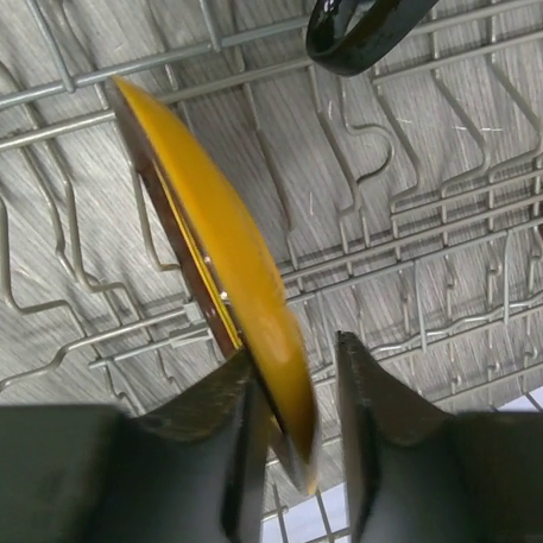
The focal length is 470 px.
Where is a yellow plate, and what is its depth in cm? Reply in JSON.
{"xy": [215, 238], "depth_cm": 10.2}
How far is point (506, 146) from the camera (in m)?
0.248
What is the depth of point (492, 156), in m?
0.250
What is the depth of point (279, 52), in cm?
19.6
